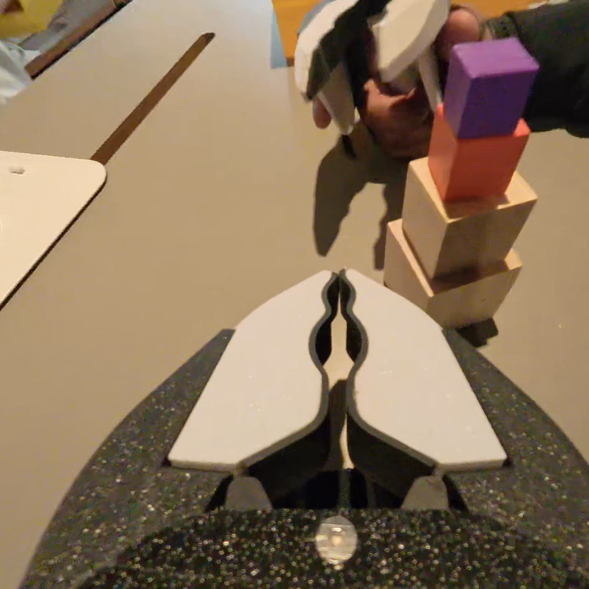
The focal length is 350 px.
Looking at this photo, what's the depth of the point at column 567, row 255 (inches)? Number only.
8.1
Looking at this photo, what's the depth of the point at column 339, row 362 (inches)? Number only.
7.7
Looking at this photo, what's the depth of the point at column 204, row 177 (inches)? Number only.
12.2
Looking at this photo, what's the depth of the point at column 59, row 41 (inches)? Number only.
63.9
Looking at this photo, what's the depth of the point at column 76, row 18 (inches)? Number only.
68.6
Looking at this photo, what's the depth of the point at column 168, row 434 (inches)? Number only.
2.8
